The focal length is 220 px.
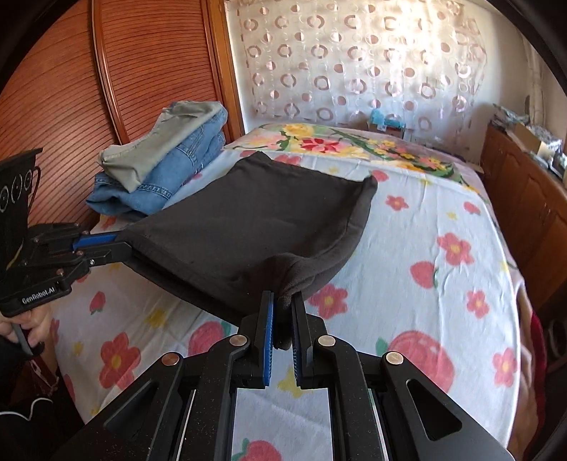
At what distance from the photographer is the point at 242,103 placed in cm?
198.9

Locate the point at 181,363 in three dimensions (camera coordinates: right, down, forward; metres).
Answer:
(-0.036, 0.047, 0.064)

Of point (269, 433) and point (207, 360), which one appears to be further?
point (269, 433)

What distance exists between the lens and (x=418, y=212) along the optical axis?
281 millimetres

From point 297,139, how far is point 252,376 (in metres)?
1.192

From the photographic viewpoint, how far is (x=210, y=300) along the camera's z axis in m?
0.149

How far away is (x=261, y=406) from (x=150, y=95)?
104.3 cm

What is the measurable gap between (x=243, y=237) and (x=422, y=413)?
0.226 m

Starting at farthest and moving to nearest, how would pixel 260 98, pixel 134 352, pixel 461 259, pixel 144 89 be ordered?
pixel 260 98 > pixel 144 89 > pixel 461 259 > pixel 134 352

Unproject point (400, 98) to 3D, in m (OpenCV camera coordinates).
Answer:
(0.929, -1.076, 1.401)

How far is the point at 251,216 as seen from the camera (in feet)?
0.919

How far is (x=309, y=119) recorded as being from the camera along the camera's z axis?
1.850m

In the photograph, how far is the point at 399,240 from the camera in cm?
24.3

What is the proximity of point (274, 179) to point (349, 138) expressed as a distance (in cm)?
97.8

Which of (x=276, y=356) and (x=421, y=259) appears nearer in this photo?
(x=276, y=356)

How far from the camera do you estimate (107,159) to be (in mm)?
276

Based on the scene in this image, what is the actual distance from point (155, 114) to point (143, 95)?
0.110 metres

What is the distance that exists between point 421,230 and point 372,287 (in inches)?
4.69

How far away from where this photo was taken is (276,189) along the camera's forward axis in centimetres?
32.6

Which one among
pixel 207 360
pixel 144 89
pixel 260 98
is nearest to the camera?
pixel 207 360

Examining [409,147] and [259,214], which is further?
[409,147]

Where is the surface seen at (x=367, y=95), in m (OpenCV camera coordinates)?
(0.683, -1.115, 1.507)

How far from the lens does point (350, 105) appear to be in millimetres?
1626
